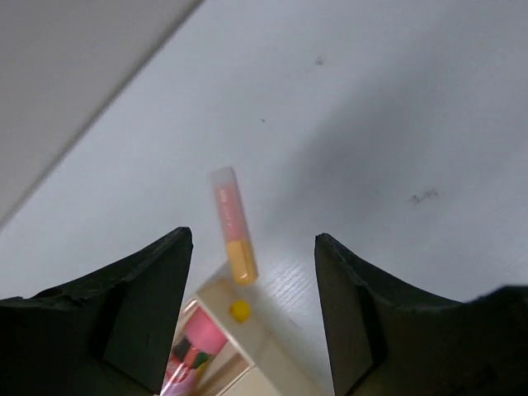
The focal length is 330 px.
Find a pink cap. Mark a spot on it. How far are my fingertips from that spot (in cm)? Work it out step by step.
Where the fingertips would meet: at (250, 237), depth ≈ 14.9 cm
Pink cap: at (202, 332), depth ≈ 28.7 cm
Ahead = object depth − fingertip depth = 28.7 − 14.9 = 13.8 cm
Right of the fingertips ≈ -4.9 cm
Down from the fingertips ≈ 10.0 cm
Distance = √(ahead² + right² + down²) = √(13.8² + (-4.9)² + 10.0²) = 17.7 cm
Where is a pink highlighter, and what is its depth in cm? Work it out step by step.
Location: (239, 249)
Edge pixels: (220, 169), (246, 284)
Span in the image = √((246 − 220)² + (284 − 169)²) = 118 px
Real span ≈ 12.0 cm
Distance from the camera = focal length × real span / span in the image = 330 × 12.0 / 118 = 33.6 cm
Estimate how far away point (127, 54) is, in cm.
34.0
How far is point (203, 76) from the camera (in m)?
0.343
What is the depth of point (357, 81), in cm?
31.4
